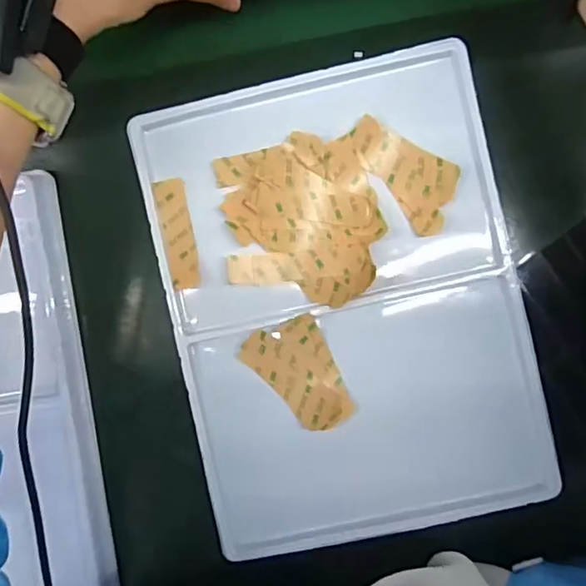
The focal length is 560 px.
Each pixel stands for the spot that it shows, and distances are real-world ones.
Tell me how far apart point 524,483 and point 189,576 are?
0.256 meters

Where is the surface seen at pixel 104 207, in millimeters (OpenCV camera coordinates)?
(-143, -65, 429)

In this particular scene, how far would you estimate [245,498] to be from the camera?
40.7 cm

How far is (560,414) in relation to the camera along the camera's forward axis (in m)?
0.402

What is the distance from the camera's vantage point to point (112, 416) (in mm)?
424

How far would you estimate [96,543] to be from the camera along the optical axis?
15.86 inches

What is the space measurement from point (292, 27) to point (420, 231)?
0.182m

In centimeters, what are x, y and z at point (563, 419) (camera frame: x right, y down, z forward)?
(19.3, 9.0, 40.1)

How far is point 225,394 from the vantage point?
41.1 cm

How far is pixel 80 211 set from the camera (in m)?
0.423

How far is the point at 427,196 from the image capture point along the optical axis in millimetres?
390

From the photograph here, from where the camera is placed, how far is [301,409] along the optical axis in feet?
1.298

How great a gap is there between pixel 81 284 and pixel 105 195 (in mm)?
70

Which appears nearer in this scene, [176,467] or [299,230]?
[299,230]

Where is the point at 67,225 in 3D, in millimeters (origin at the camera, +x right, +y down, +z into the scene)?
(-168, -51, 421)

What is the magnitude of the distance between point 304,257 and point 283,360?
74mm

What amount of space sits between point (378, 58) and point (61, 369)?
1.019 feet

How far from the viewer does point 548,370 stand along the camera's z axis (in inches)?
16.11

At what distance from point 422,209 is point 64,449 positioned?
0.987ft

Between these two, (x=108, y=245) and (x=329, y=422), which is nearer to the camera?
(x=329, y=422)

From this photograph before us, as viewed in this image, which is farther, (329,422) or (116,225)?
(116,225)
